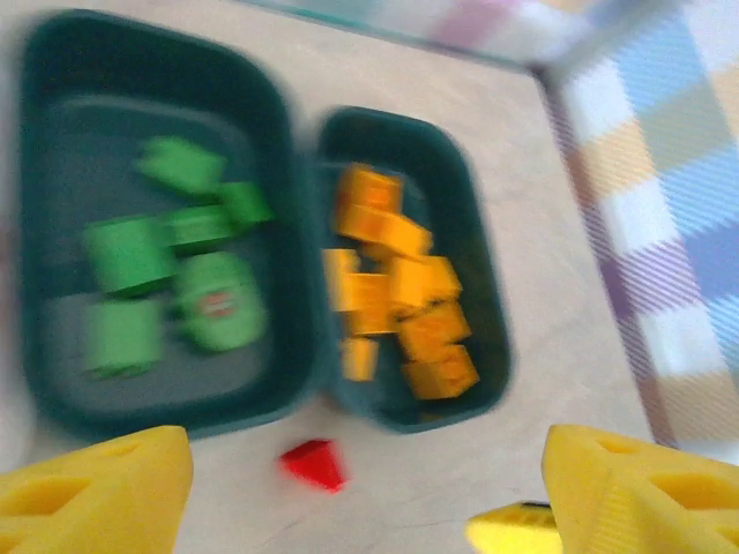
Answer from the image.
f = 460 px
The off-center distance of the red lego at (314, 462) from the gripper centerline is 3 cm left.
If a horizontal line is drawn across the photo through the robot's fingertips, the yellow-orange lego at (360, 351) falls above it.
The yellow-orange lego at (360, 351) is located 26 cm from the end effector's fingertips.
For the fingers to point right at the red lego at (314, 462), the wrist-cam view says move down.
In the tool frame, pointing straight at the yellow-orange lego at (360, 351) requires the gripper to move down.
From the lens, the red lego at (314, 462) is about 29 cm away.
